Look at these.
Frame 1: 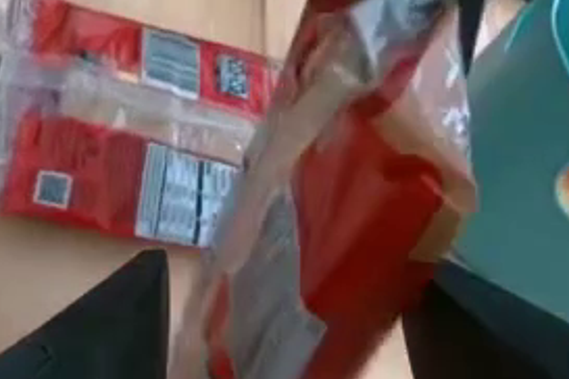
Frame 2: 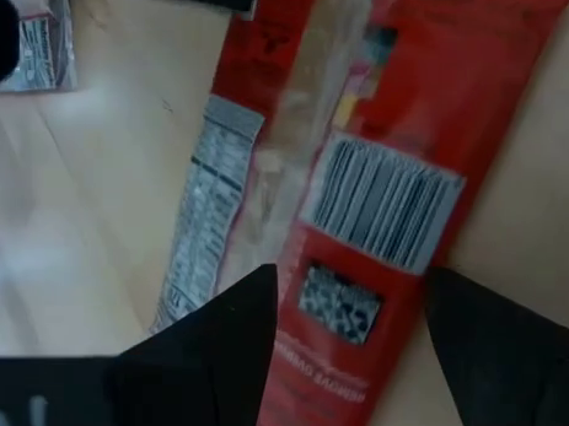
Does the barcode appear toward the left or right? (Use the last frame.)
right
